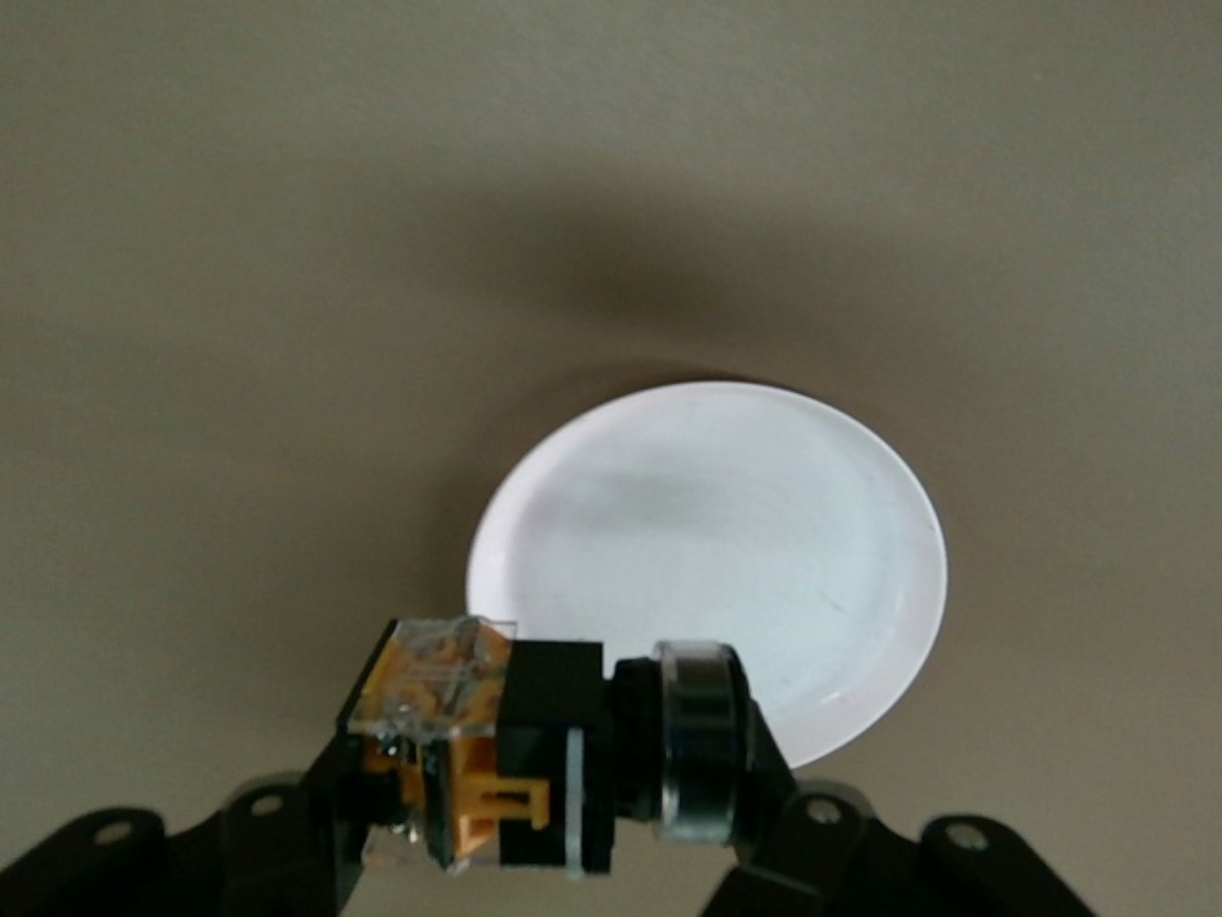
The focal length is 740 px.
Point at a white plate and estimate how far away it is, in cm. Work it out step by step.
Pixel: (736, 514)
Edge pixels: (530, 454), (932, 643)
Apparent size = √((932 − 530)² + (643 − 454)²) = 444 px
Actual size ≈ 17.5 cm
Distance from the camera = focal length × actual size / apparent size = 740 × 17.5 / 444 = 29.2 cm
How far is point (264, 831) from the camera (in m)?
0.106
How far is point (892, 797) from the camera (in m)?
0.349
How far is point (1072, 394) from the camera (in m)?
0.270
